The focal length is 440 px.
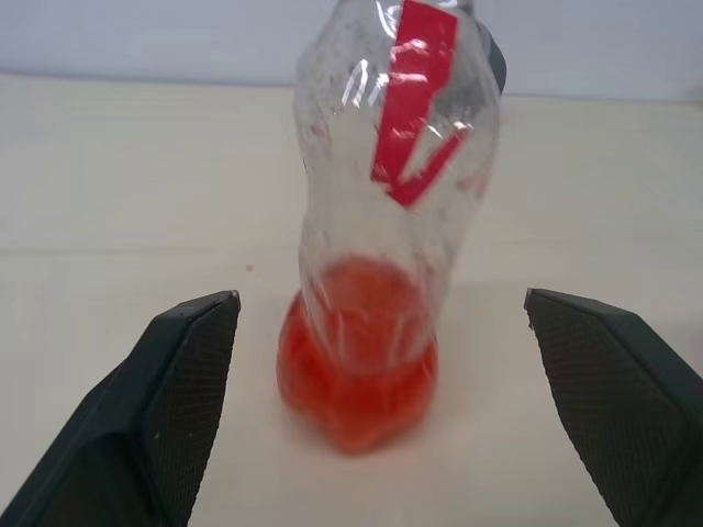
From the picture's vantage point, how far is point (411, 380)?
0.157 meters

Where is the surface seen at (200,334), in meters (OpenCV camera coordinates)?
(-0.027, 0.012, 0.077)

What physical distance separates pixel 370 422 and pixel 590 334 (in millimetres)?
91

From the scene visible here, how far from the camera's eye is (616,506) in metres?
0.070

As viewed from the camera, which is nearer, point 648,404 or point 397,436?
point 648,404

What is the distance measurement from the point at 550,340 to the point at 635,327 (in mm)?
21

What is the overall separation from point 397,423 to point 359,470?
0.021 m

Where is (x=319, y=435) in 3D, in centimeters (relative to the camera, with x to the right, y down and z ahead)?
(-1.2, 6.2, 15.9)

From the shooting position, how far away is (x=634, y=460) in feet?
0.218

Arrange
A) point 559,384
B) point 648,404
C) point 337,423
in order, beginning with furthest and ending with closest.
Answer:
point 337,423 > point 559,384 > point 648,404

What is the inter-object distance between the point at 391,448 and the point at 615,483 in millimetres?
96

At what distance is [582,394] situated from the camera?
79 mm

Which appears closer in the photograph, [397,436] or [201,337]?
[201,337]

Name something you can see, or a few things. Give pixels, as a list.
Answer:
- drink [357,372]

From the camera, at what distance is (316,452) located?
154mm

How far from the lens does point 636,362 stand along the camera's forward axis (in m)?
0.067

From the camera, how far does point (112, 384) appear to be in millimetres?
63

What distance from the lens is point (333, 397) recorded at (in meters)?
0.149
